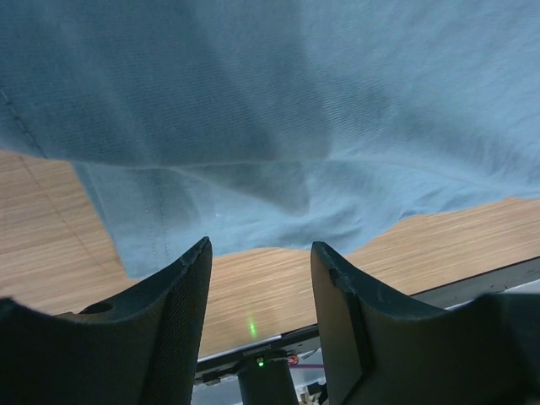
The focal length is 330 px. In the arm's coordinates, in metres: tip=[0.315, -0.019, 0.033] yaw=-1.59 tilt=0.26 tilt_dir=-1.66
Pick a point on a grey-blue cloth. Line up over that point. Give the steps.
Grey-blue cloth: pixel (250, 124)
Where the gripper would land: (253, 211)
Gap right in the image ≈ 0.000 m
Gap up in the image ≈ 0.055 m
Image right, in the arm's axes = (cos(yaw), sin(yaw)) = (cos(-1.59), sin(-1.59)) = (-0.019, -1.000)
Image up, in the arm's axes = (-sin(yaw), cos(yaw)) = (1.000, -0.019)
Move = gap right × image right + gap up × image up = 0.000 × (-0.019, -1.000) + 0.055 × (1.000, -0.019) = (0.055, -0.001) m
Target = tip + move = (0.315, -0.019) + (0.055, -0.001) = (0.370, -0.020) m
Length of the move = √(0.055² + (-0.001)²) = 0.055 m
Lined up already (within 0.02 m)? 0.055 ≥ 0.02, so no
